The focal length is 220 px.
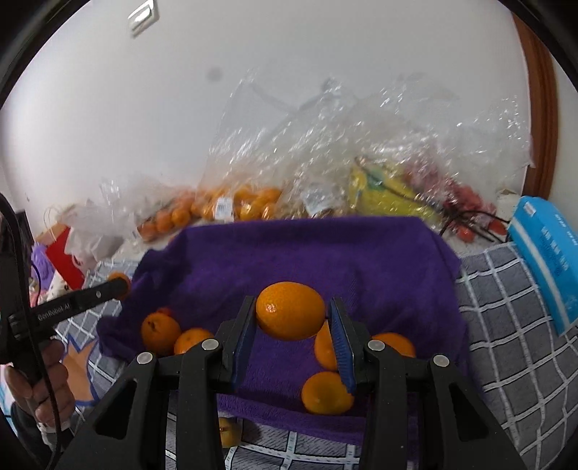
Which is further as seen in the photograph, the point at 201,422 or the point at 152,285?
the point at 152,285

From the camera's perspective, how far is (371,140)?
250 mm

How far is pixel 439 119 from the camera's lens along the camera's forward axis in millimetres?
175

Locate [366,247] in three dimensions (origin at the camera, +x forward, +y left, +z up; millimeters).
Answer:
(238, -81, -2)

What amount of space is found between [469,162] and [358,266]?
0.788 ft

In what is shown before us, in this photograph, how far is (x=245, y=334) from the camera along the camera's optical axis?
0.087 meters

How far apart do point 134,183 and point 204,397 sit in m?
0.393

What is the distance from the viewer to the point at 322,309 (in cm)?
10.8

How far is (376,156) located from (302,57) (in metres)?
0.211

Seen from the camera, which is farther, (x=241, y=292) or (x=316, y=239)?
(x=316, y=239)

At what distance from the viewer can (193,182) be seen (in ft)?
1.456

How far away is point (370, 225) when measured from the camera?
0.234 m

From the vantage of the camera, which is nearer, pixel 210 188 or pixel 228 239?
pixel 228 239

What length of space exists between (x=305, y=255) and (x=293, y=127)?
0.658ft

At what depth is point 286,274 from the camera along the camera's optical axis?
9.54 inches

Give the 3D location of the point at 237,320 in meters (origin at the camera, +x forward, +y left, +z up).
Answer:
(0.093, 0.025, -0.033)

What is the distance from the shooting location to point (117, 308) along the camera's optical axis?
0.252 m

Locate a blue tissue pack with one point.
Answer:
[549,253]
